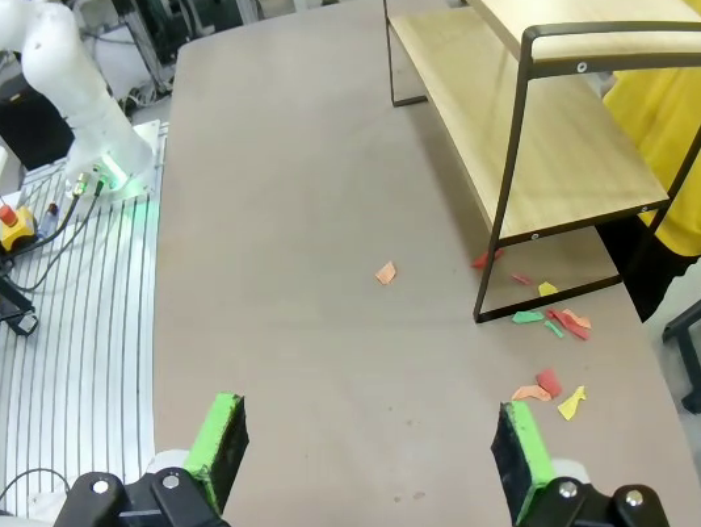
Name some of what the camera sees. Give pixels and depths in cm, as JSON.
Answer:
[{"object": "scraps", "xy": [552, 322], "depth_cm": 51.7}]

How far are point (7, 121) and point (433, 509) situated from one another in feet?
8.20

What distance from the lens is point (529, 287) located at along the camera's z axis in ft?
1.79

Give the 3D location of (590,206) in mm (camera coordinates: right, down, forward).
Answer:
(224, -53, 404)

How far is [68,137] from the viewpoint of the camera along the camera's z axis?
2.11 m

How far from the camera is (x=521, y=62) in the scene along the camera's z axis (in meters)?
0.25

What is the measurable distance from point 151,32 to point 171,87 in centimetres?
33.7

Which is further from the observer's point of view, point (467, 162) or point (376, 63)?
point (376, 63)

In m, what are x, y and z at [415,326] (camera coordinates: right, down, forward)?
(0.075, 0.072, 0.538)

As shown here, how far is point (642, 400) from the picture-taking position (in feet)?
1.48

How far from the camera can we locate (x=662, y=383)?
0.46 meters

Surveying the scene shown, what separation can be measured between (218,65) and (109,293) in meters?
0.50

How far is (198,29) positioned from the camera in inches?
83.28

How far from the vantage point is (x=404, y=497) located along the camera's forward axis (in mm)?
437

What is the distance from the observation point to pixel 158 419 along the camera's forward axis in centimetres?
51.2

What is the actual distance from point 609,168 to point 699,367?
44.52 inches

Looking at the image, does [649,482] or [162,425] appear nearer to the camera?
[649,482]

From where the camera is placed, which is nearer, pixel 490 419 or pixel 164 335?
pixel 490 419
